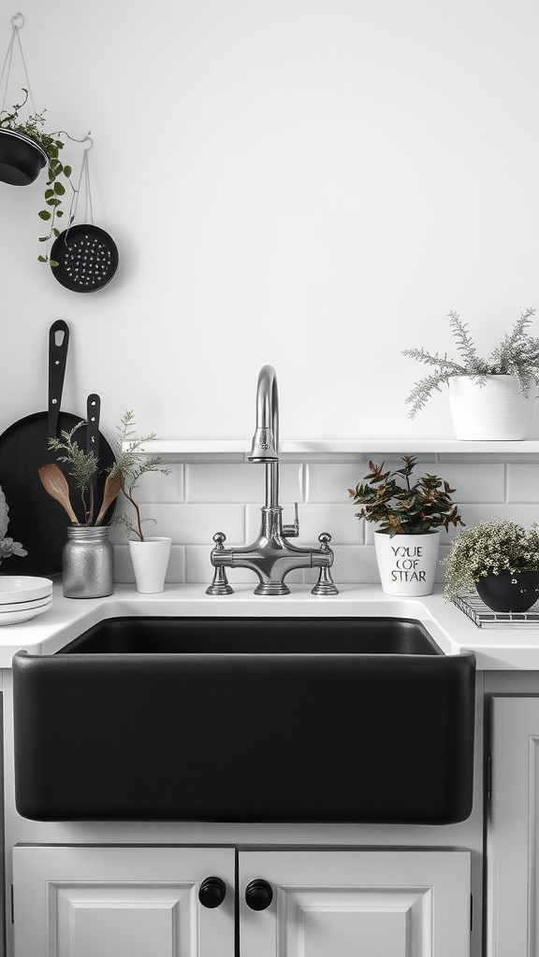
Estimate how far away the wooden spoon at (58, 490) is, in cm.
156.2
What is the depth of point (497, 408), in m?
1.521
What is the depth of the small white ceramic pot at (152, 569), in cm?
157.0
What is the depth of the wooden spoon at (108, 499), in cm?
158.0
